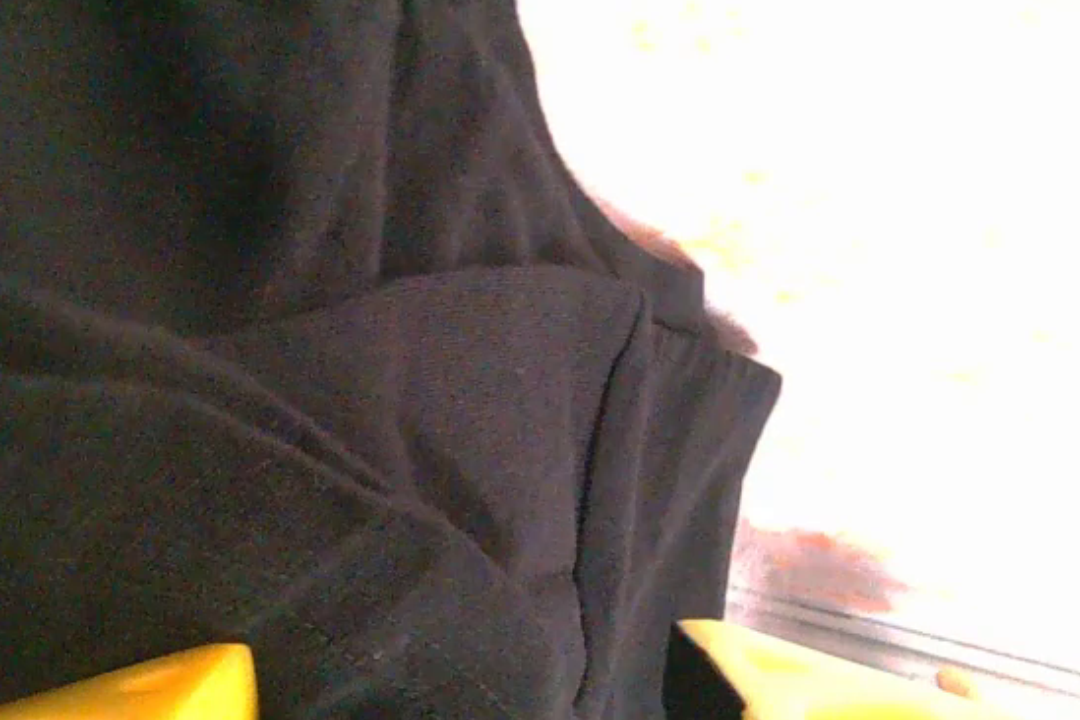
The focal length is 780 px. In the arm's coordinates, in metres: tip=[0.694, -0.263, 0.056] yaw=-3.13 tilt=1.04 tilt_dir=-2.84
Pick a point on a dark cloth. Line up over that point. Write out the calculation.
Dark cloth: at (323, 296)
Spot straight below the gripper: (444, 657)
Gap right in the picture: about 0.012 m, after correcting for the viewing angle (in raw pixels, the point is left of the landing spot)
Gap up in the picture: about 0.042 m
Picture right, in the arm's axes = (cos(yaw), sin(yaw)) = (cos(-3.13), sin(-3.13)) = (-1.000, -0.012)
Picture up, in the arm's axes = (-sin(yaw), cos(yaw)) = (0.012, -1.000)
Move = gap right * picture right + gap up * picture up = 0.012 * (-1.000, -0.012) + 0.042 * (0.012, -1.000) = (-0.011, -0.042) m
Target = tip + move = (0.694, -0.263) + (-0.011, -0.042) = (0.683, -0.305) m
Distance to move = sqrt((-0.011)^2 + (-0.042)^2) = 0.043 m
Lined up to begin with (within 0.02 m)? 0.043 >= 0.02, so no
